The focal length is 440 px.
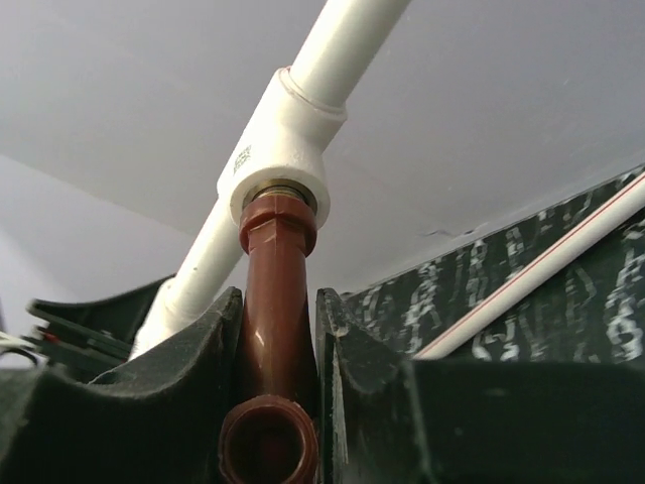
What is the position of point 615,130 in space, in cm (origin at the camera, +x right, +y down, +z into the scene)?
(30.2, -11.5, 46.2)

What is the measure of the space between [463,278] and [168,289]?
1.611 feet

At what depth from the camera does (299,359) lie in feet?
0.358

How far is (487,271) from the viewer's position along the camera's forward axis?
23.68 inches

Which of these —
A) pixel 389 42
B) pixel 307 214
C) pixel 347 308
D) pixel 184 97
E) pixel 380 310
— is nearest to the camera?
pixel 307 214

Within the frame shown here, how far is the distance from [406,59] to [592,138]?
216mm

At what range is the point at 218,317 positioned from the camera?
0.111 m

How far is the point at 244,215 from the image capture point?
0.487 ft

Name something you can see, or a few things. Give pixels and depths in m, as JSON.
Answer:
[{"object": "white tee socket", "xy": [284, 151], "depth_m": 0.155}, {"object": "reddish-brown faucet", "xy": [276, 303], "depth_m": 0.118}]

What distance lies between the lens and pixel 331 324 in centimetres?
10.7

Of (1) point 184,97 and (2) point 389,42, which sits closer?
(2) point 389,42

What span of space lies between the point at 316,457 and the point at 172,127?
61.1 cm

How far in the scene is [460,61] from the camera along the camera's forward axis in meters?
0.440

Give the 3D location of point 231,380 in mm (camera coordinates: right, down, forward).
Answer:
(-23, 34, 107)

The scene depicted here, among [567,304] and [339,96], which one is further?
[567,304]

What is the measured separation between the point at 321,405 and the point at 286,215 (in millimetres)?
65

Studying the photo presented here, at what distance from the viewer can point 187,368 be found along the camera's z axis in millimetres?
76

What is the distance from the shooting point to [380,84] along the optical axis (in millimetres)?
484
